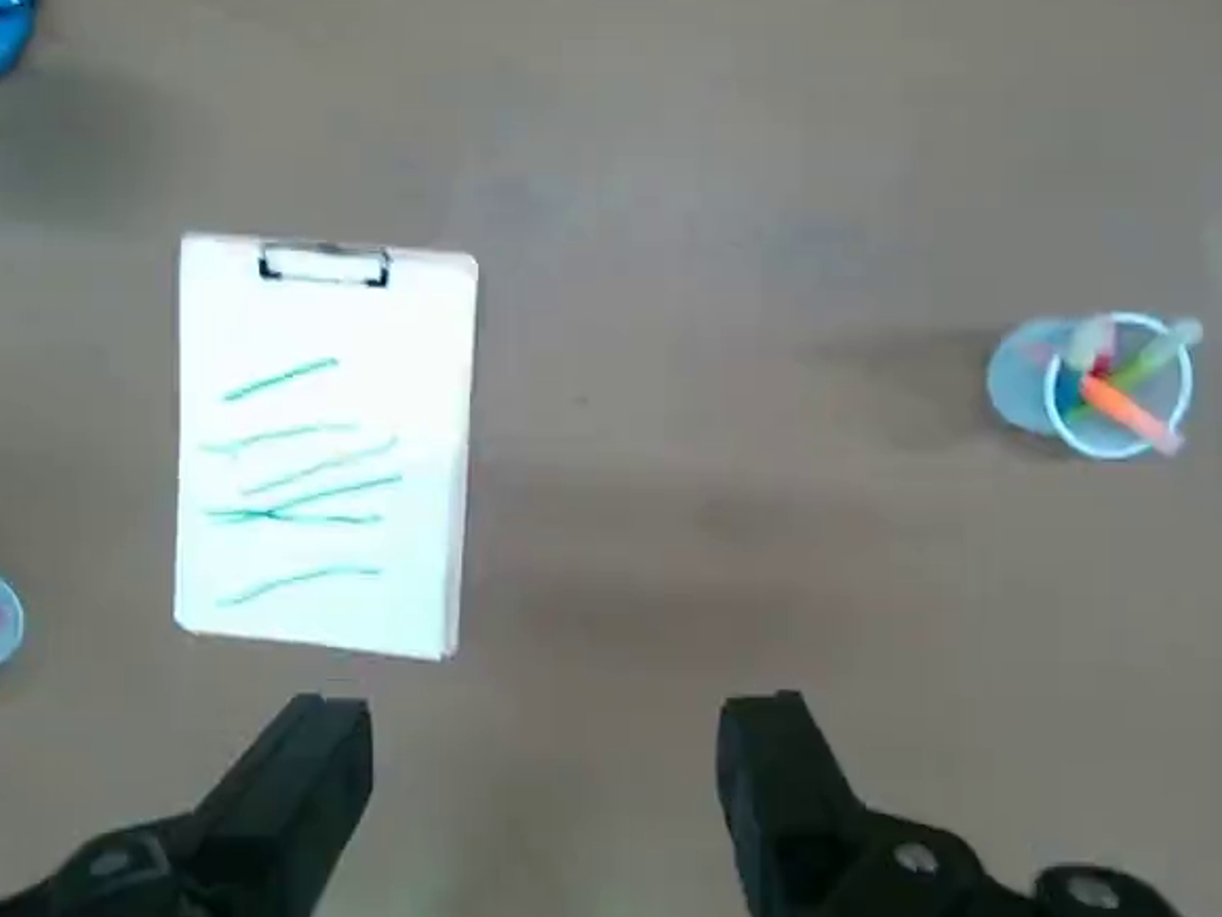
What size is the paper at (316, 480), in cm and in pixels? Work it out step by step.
Actual size ~ 27.9 cm
Edges: (308, 641), (328, 283)
Apparent size = sqrt((328 - 308)**2 + (641 - 283)**2) = 359 px
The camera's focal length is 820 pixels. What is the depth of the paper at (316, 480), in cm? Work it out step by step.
Distance from the camera = focal length * actual size / apparent size = 820 * 27.9 / 359 = 63.7 cm
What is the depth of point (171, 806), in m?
0.674
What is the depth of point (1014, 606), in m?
0.625
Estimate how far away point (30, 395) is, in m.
0.621
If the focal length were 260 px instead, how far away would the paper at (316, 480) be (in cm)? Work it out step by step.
Distance from the camera = focal length * actual size / apparent size = 260 * 27.9 / 359 = 20.2 cm
